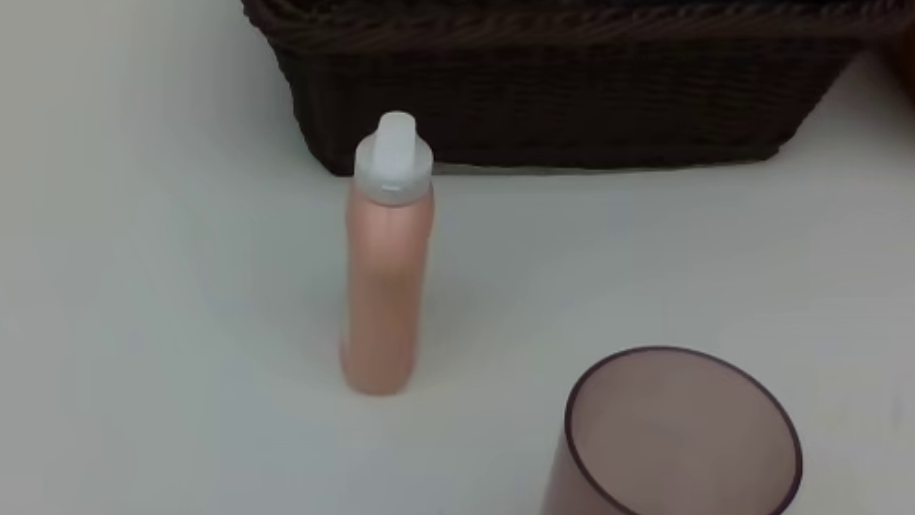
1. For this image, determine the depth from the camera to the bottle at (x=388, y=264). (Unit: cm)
41.3cm
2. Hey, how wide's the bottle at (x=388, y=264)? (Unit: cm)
2.9cm
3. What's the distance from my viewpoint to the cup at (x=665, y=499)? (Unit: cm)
40.1cm
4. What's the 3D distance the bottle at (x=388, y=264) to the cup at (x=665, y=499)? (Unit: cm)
13.0cm
